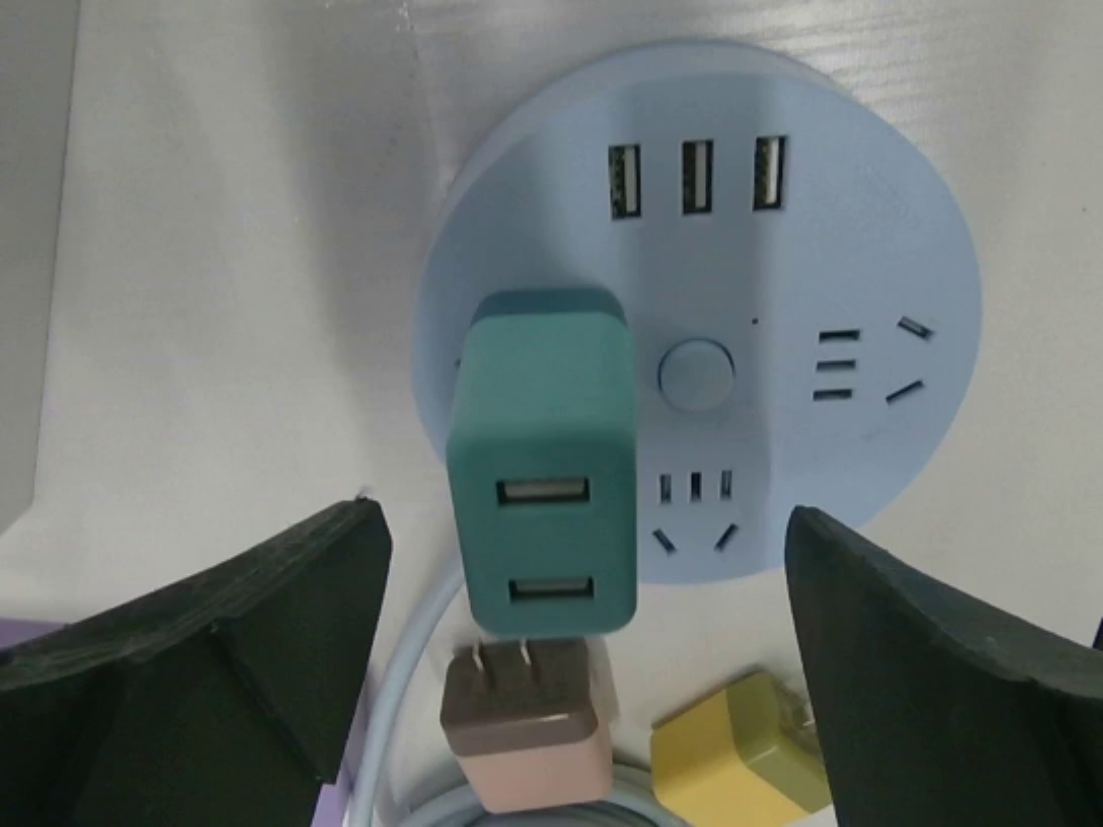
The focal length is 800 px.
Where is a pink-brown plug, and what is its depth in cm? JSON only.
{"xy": [530, 730], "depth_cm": 20.8}
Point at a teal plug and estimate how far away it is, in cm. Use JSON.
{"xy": [540, 453], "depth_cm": 10.4}
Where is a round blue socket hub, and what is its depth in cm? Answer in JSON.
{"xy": [844, 240], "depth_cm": 13.6}
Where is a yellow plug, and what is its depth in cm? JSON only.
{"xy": [743, 777], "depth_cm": 22.2}
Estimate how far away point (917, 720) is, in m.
0.084
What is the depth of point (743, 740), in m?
0.221
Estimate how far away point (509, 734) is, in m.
0.209
